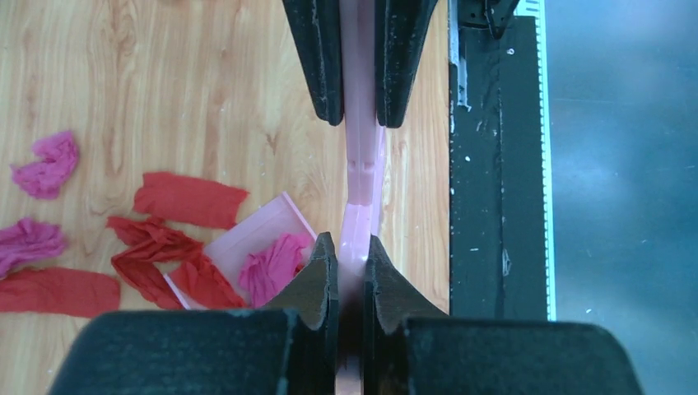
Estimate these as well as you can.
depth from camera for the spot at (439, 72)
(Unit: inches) It's 16.8 in away.
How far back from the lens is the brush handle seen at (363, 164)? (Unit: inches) It's about 3.9 in away.
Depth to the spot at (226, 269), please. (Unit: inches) The spot at (226, 269) sits about 14.4 in away.
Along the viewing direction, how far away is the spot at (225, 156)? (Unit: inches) Maybe 14.8 in.
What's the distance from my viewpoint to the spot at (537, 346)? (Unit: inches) I'd estimate 1.3 in.
